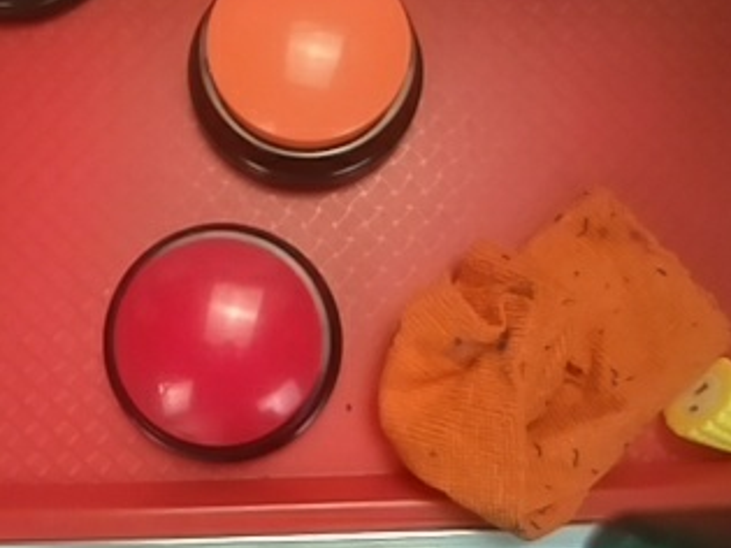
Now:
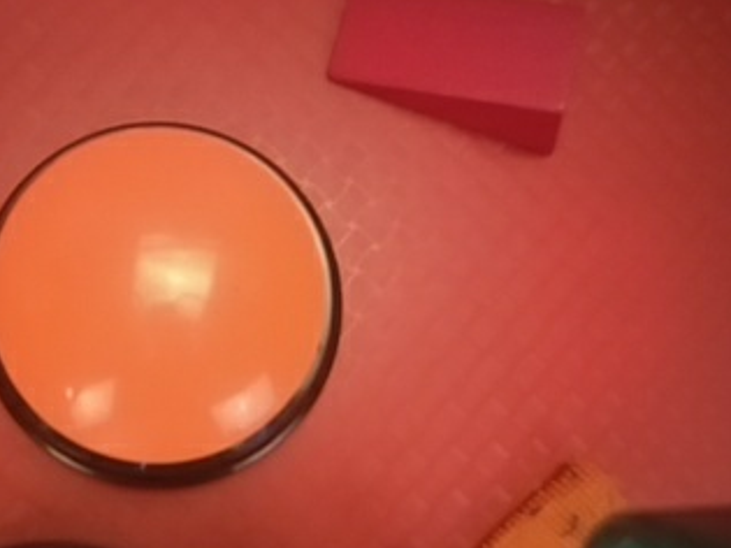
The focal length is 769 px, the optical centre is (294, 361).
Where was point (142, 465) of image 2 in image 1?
[293, 152]
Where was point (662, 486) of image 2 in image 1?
[656, 216]
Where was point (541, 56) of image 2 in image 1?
out of view
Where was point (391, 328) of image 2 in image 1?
[457, 97]
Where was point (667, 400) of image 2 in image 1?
[658, 155]
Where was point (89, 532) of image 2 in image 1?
[253, 223]
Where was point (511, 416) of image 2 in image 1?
[542, 160]
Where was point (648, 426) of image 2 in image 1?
[644, 172]
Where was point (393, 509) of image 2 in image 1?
[458, 218]
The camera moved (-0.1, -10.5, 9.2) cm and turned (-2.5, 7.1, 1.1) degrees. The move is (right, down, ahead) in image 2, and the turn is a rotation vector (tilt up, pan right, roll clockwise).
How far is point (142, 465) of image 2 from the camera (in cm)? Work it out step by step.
Same point in image 1: (293, 152)
Lens distortion: small
Without the rotation = (293, 152) rotated by (2.5, -7.1, -1.1) degrees = (192, 115)
Parallax in y = 115 - 465 = -350 px
Pixels from centre = 115 - 361 = -246 px
Depth = (focal length × move down - pixels from centre × move ahead) / parallax = (769 × (-10.5) - (-246) × 9.2) / (-350) = (-8074.5 - (-2263.2)) / (-350) = -5811.3 / (-350) = 16.6 cm
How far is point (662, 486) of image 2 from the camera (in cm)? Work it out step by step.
Same point in image 1: (656, 216)
Lens distortion: small
Without the rotation = (656, 216) rotated by (2.5, -7.1, -1.1) degrees = (545, 183)
Parallax in y = 183 - 486 = -303 px
Pixels from centre = 183 - 361 = -178 px
Depth = (focal length × move down - pixels from centre × move ahead) / parallax = (769 × (-10.5) - (-178) × 9.2) / (-303) = (-8074.5 - (-1637.6)) / (-303) = -6436.9 / (-303) = 21.2 cm
